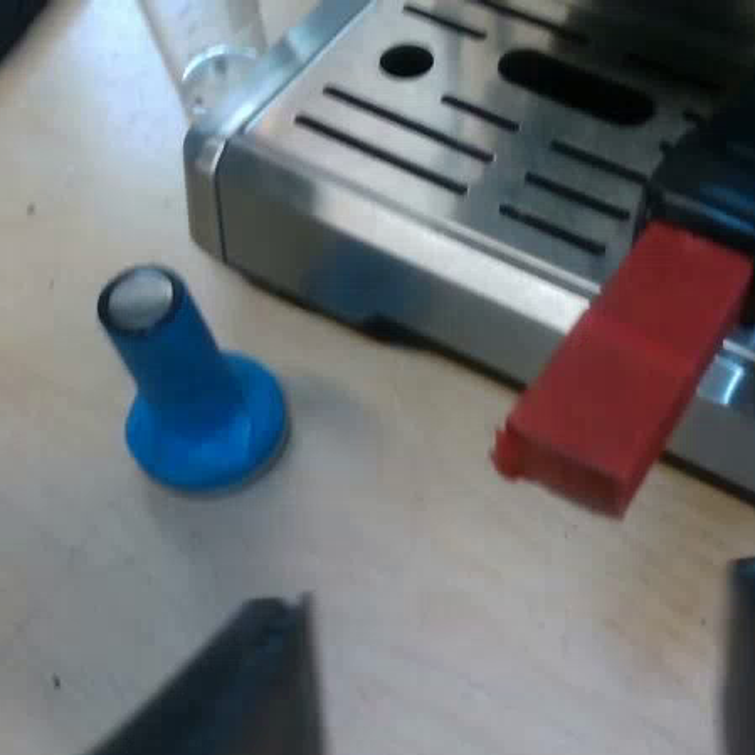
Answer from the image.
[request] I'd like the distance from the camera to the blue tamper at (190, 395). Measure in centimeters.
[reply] The camera is 30.9 cm from the blue tamper at (190, 395).
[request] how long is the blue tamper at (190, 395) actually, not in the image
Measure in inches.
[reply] Approximately 2.8 in.
